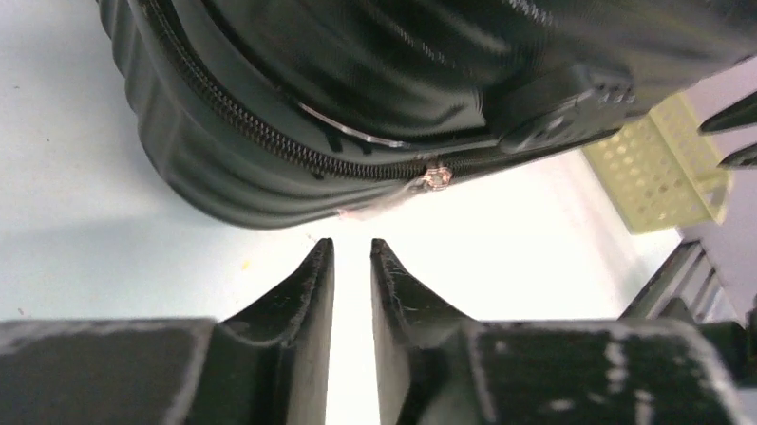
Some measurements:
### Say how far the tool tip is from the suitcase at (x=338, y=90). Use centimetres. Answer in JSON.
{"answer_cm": 6.5}

